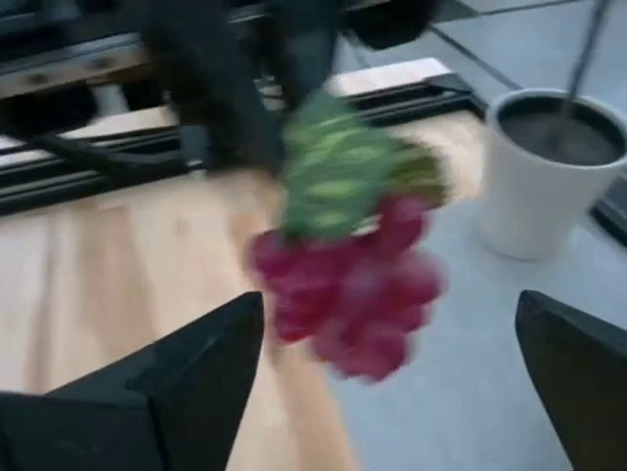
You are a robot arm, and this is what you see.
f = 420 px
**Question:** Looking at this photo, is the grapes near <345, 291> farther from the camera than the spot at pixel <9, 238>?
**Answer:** Nope.

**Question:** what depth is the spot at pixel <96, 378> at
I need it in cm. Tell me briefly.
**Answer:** The distance from the camera to the spot at pixel <96, 378> is 6.6 centimetres.

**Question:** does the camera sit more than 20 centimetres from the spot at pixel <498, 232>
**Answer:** Yep.

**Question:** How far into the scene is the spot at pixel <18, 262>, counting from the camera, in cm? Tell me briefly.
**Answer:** The z-distance from the camera to the spot at pixel <18, 262> is 47.0 centimetres.

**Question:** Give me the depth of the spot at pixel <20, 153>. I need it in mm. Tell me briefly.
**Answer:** The depth of the spot at pixel <20, 153> is 584 millimetres.

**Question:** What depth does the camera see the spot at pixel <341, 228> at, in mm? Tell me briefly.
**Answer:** Relative to the camera, the spot at pixel <341, 228> sits at a depth of 128 millimetres.

